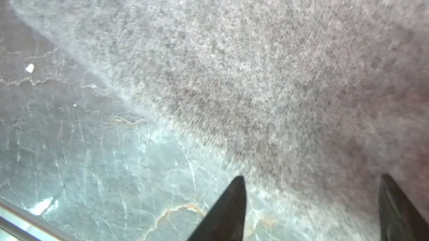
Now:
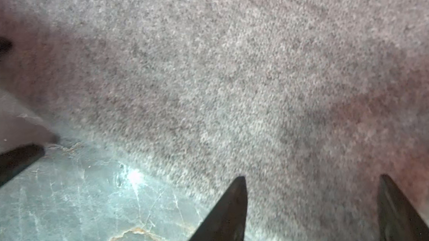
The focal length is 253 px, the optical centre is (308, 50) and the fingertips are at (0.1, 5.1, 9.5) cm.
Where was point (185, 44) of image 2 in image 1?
[262, 47]
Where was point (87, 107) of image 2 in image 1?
[168, 97]
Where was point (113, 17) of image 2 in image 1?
[193, 11]
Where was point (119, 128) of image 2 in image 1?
[196, 121]
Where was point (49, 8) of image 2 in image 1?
out of view
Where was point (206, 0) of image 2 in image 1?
[287, 7]
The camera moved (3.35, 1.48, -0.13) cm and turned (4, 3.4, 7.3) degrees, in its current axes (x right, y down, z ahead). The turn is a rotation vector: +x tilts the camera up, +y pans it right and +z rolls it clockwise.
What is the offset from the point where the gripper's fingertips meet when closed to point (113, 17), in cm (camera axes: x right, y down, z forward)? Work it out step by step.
In image 1: (193, 11)
Lens distortion: small
Without the rotation = (193, 11) rotated by (-4, -3.4, -7.3) degrees = (172, 44)
Disparity in x = 172 - 113 = 59 px
Pixels from centre = 172 - 308 = -136 px
Depth = (focal length × move right - pixels from centre × move ahead) / disparity = (253 × 3.35 - (-136) × (-0.13)) / 59 = (847.55 - 17.68) / 59 = 829.87 / 59 = 14.1 cm
Right of the camera = (x - centre x) × depth / focal length = (113 - 308) × 14.1 / 253 = -10.9 cm
Down from the camera = (y - centre y) × depth / focal length = (17 - 50) × 14.1 / 253 = -1.8 cm
Offset = (right, down, depth) - fingertips = (-10.9, -1.8, 14.1) - (0.1, 5.1, 9.5) = (-11.0, -6.9, 4.6) cm
Between the fingers? no
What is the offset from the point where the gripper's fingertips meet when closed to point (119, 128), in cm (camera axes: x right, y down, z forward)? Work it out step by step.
In image 1: (196, 121)
Lens distortion: small
Without the rotation = (196, 121) rotated by (-4, -3.4, -7.3) degrees = (186, 158)
Disparity in x = 186 - 119 = 67 px
Pixels from centre = 186 - 308 = -122 px
Depth = (focal length × move right - pixels from centre × move ahead) / disparity = (253 × 3.35 - (-122) × (-0.13)) / 67 = (847.55 - 15.86) / 67 = 831.69 / 67 = 12.4 cm
Right of the camera ≈ -9.3 cm
Down from the camera ≈ 3.6 cm
Offset = (right, down, depth) - fingertips = (-9.3, 3.6, 12.4) - (0.1, 5.1, 9.5) = (-9.4, -1.5, 2.9) cm
Between the fingers? no
